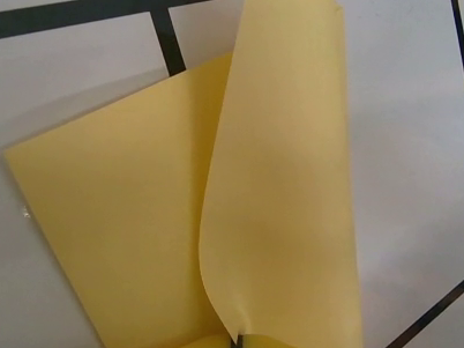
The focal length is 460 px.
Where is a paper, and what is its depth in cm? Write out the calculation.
Location: (118, 184)
Edges: (18, 180), (347, 159)
Span in pixels = √((347 − 18)² + (180 − 159)²) = 330 px
Actual span ≈ 6.3 cm
Distance = focal length × actual span ÷ span in pixels = 460 × 6.3 ÷ 330 = 8.8 cm
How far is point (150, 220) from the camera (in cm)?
8.5
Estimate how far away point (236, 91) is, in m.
0.086
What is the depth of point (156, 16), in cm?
8.5
